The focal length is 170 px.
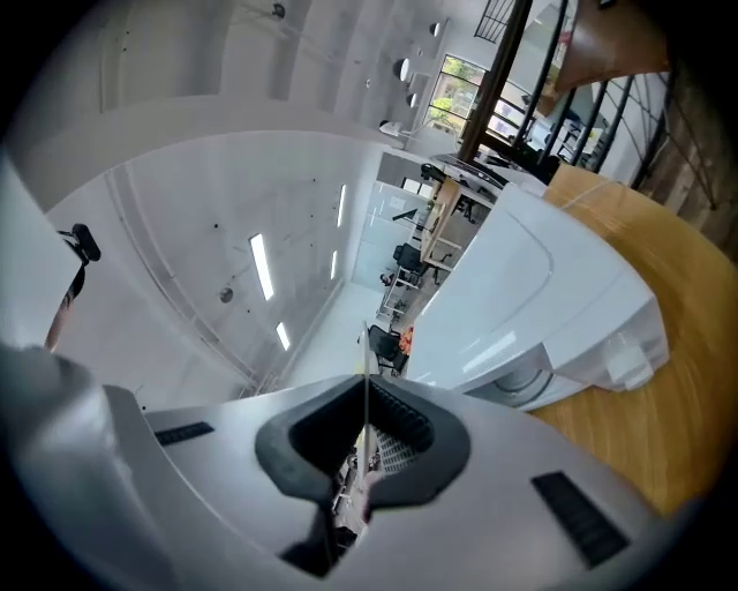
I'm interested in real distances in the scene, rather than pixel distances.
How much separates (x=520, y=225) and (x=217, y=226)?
3115 millimetres

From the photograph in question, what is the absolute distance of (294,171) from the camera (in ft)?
9.603

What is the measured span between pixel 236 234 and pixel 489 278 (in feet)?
10.849

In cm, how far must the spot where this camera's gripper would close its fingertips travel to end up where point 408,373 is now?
36.2

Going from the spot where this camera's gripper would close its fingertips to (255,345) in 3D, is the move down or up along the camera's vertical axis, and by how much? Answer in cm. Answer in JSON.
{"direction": "down", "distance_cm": 136.3}

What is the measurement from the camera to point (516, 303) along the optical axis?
16.4 centimetres

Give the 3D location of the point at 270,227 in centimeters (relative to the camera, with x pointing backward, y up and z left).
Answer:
(-306.0, 125.1, 195.9)

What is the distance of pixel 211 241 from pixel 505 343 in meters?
3.137

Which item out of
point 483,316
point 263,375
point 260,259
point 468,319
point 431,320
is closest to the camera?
point 483,316

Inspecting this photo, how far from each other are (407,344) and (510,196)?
2.551ft

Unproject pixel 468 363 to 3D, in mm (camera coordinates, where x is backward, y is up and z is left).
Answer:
(-212, -99, -137)

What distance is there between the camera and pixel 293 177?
299.1cm

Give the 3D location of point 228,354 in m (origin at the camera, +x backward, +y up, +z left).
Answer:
(-2.766, -1.258, 2.770)

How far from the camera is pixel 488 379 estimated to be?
7.34 inches

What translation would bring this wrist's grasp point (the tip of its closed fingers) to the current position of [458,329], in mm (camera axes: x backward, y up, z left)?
(-166, -12, -158)

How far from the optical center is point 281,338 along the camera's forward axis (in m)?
3.808

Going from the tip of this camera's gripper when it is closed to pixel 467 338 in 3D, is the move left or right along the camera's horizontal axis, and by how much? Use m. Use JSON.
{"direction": "right", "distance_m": 0.155}

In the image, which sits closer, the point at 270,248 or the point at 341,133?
the point at 341,133

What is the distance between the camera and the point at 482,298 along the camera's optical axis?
23.5cm

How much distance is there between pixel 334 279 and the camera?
6.325 meters

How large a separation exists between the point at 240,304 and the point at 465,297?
12.769 ft

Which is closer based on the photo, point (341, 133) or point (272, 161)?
point (341, 133)

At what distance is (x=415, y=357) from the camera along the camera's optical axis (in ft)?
1.367

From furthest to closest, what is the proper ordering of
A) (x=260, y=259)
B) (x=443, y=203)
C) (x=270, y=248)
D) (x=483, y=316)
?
1. (x=270, y=248)
2. (x=260, y=259)
3. (x=443, y=203)
4. (x=483, y=316)

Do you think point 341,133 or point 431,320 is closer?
point 431,320

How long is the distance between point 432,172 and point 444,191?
56.2 cm

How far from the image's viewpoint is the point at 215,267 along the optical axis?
217.0 centimetres
